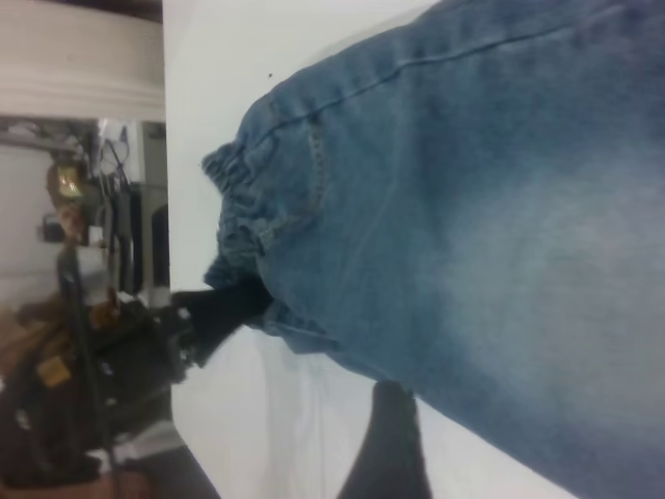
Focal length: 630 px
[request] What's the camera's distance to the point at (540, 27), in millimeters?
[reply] around 248 mm
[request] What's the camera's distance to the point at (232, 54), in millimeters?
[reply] around 600 mm
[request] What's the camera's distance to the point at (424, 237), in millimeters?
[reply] around 309 mm
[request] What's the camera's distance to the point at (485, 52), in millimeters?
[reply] around 271 mm
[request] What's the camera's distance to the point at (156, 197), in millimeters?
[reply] around 1547 mm
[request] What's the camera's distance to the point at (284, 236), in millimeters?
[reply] around 415 mm
